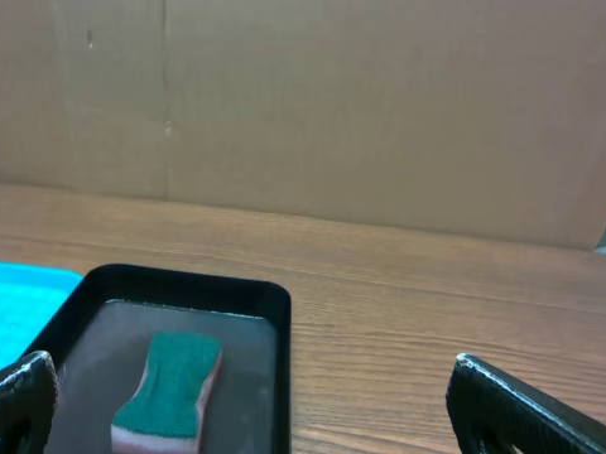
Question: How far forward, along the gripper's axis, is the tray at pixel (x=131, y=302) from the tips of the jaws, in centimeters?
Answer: 26.1 cm or so.

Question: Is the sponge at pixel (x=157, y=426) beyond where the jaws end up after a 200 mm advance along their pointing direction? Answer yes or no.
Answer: No.

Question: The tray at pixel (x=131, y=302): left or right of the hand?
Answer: Left, I think.

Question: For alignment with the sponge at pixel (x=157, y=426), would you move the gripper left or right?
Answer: That's left.

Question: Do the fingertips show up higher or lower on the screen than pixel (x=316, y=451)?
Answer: In the shot, the fingertips appear higher than pixel (x=316, y=451).

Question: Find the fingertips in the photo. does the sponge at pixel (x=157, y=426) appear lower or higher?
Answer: The sponge at pixel (x=157, y=426) is lower in the photo.

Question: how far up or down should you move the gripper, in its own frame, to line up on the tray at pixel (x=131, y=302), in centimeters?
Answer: The up/down move of the end effector in its own frame that lines it up with the tray at pixel (x=131, y=302) is 16.4 cm down.

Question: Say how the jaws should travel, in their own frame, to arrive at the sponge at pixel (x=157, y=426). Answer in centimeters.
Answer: It's 5.9 cm to the left, 15.0 cm down and 10.8 cm forward in the gripper's frame.

